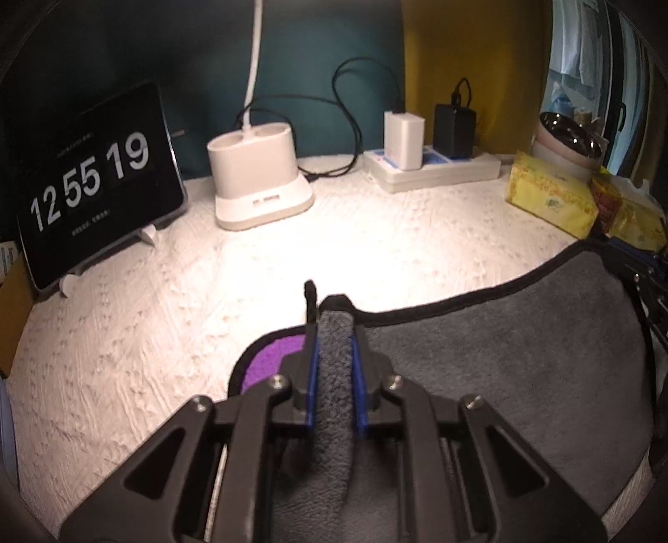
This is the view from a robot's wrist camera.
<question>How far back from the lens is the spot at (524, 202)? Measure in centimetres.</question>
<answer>23.0</answer>
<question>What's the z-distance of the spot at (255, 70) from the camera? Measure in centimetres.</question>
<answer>18.7</answer>
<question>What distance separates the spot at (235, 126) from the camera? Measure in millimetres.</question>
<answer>254</answer>
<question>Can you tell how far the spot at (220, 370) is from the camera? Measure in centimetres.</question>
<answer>13.4</answer>
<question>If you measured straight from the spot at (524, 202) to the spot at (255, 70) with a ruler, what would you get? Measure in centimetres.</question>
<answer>32.6</answer>
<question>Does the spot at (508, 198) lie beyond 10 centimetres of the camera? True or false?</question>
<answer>True.</answer>
